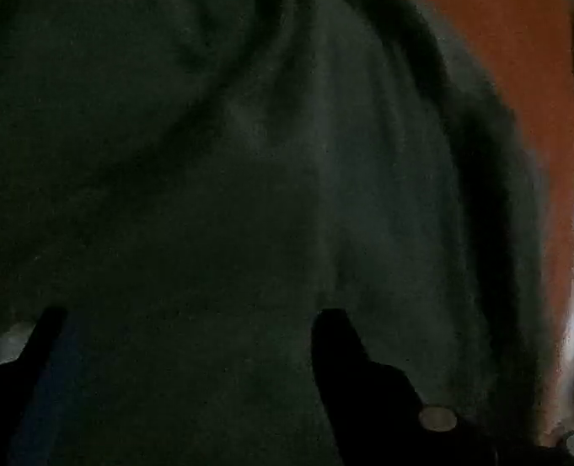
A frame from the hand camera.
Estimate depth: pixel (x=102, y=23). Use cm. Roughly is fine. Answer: The range from the camera to pixel (x=102, y=23) is 29 cm.
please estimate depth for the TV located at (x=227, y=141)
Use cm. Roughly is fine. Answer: This image doesn't seem to have a TV in it.
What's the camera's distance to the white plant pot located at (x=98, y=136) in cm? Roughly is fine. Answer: I don't see a white plant pot.
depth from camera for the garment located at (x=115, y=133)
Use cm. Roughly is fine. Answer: The camera sees the garment located at (x=115, y=133) at a depth of 29 cm.
